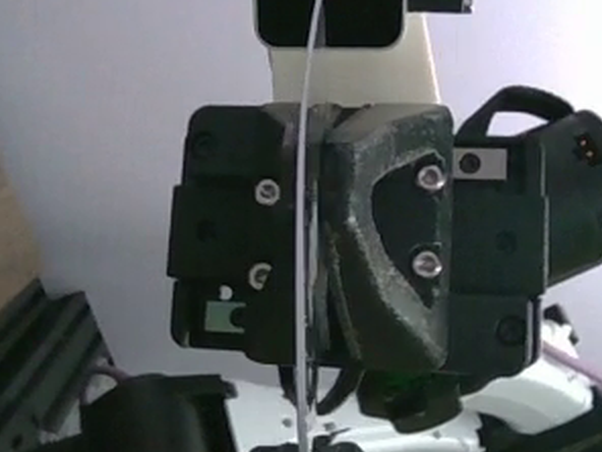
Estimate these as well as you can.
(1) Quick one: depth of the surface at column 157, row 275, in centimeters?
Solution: 75.1 cm.
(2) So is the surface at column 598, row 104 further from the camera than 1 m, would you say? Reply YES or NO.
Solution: NO.
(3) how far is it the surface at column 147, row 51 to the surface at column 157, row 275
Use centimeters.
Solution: 20.6 cm.
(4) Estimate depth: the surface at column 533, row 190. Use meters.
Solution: 0.220 m.
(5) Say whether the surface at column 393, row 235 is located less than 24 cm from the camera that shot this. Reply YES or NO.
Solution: YES.
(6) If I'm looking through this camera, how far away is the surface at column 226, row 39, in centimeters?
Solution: 70.5 cm.
